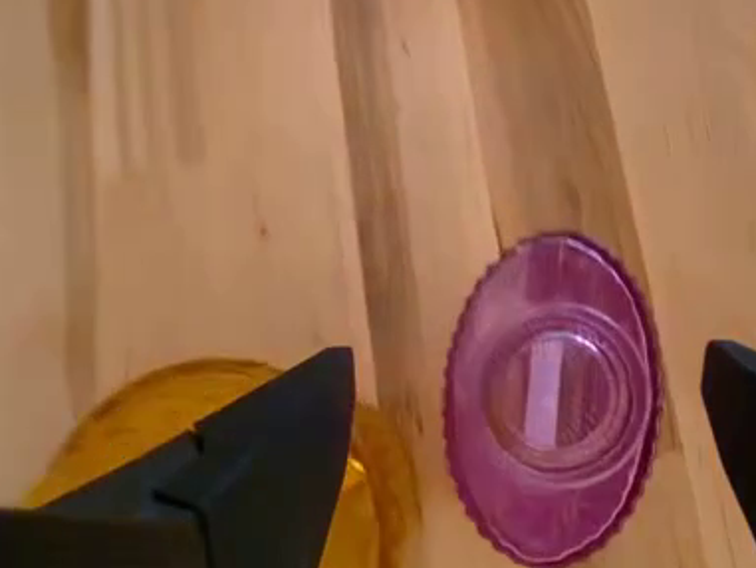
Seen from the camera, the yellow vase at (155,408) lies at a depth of 127 mm.
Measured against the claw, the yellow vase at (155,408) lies left.
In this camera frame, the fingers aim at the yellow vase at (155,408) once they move down.
